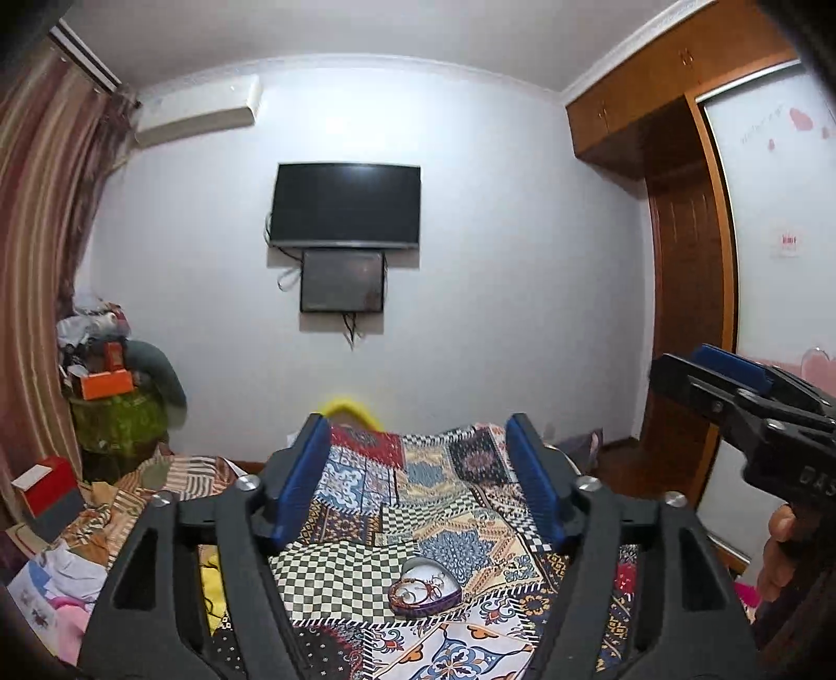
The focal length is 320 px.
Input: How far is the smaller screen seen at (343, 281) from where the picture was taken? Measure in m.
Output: 1.457
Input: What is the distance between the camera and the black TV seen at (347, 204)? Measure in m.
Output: 1.431
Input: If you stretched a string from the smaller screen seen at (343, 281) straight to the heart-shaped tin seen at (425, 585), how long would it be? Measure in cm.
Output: 131.2
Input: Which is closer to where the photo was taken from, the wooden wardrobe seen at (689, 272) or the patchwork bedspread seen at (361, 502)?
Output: patchwork bedspread
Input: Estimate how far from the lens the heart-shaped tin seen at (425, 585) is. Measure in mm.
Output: 356
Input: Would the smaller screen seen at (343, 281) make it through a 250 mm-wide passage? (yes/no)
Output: no
